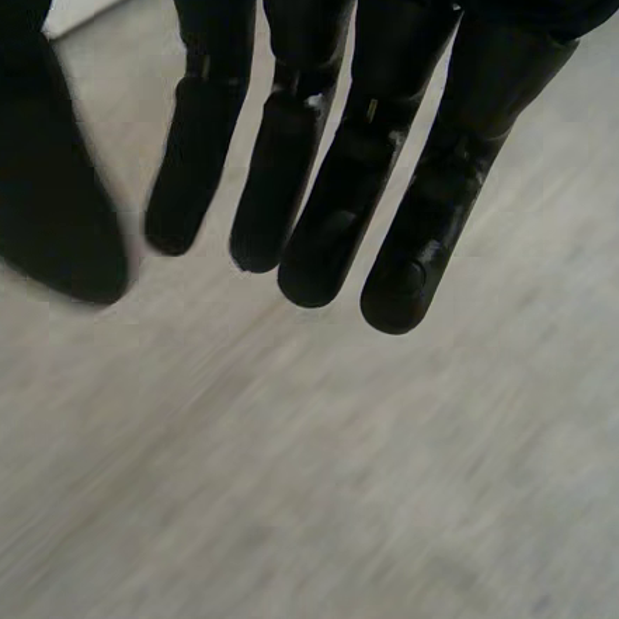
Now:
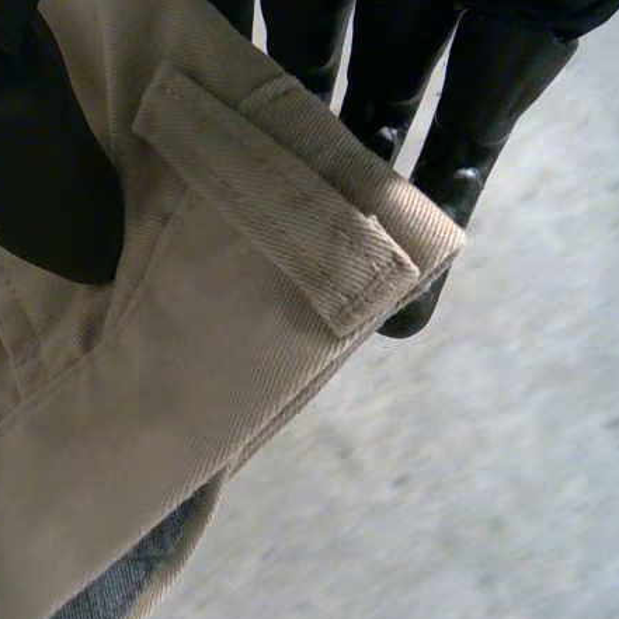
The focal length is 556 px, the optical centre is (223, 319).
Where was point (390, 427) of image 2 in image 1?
[508, 541]
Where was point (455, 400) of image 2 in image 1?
[571, 494]
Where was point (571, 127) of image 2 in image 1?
[595, 176]
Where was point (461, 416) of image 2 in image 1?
[583, 511]
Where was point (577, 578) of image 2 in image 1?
out of view
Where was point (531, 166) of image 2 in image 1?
[567, 225]
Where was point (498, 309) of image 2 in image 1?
[584, 381]
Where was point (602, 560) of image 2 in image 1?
out of view
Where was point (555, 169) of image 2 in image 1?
[592, 221]
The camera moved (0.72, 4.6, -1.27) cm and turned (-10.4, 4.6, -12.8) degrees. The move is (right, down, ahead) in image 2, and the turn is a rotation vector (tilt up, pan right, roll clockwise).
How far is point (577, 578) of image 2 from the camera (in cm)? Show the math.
Match in image 1: out of view, so can't triangulate
Depth by eye ≈ 55.1 cm
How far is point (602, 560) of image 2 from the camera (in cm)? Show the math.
Match in image 1: out of view, so can't triangulate
Depth by eye ≈ 56.0 cm
